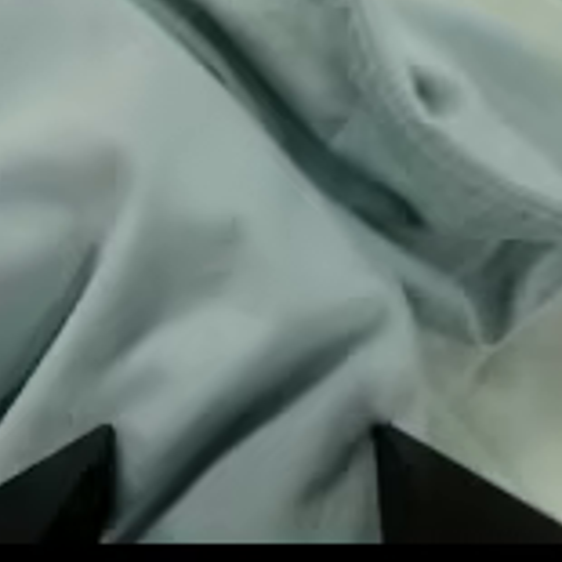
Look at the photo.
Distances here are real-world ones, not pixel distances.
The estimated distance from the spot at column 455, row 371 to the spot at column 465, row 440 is 0.020 m.
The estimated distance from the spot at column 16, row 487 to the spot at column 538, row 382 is 0.148 m.
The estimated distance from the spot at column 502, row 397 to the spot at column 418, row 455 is 0.073 m.
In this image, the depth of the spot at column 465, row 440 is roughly 0.241 m.
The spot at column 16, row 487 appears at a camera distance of 0.151 m.
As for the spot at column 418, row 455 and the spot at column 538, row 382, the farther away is the spot at column 538, row 382.
